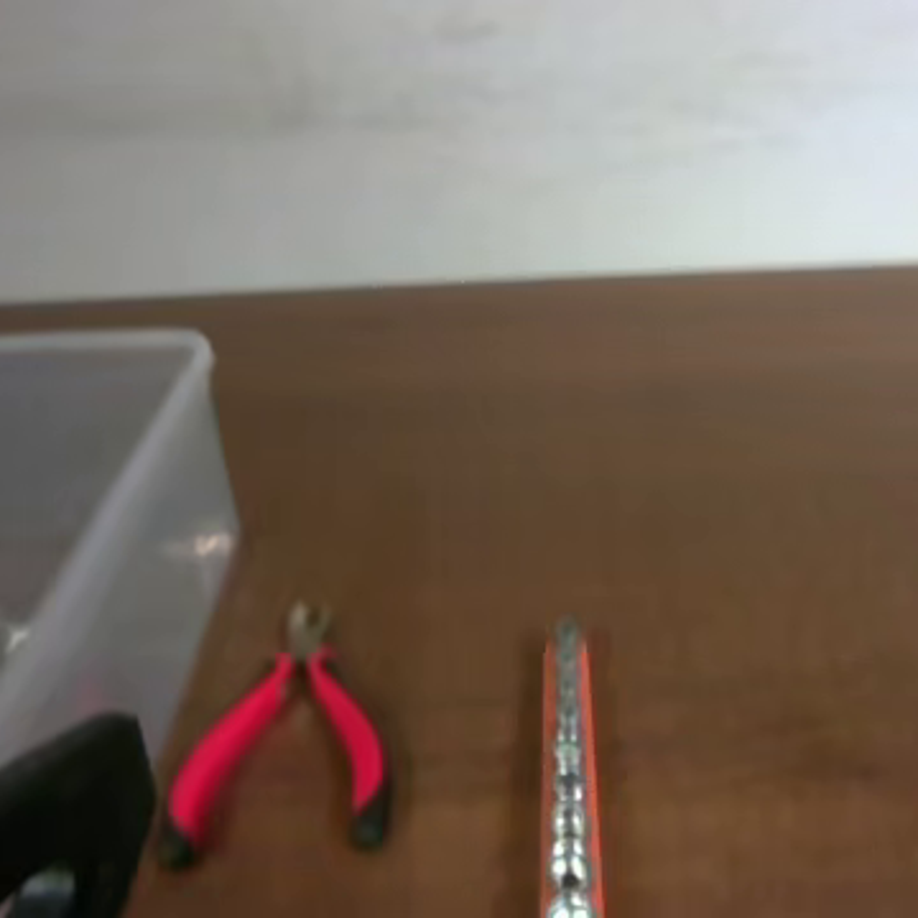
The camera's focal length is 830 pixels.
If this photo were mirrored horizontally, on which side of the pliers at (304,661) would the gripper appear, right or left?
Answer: Left
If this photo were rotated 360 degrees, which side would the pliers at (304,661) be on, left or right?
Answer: Left
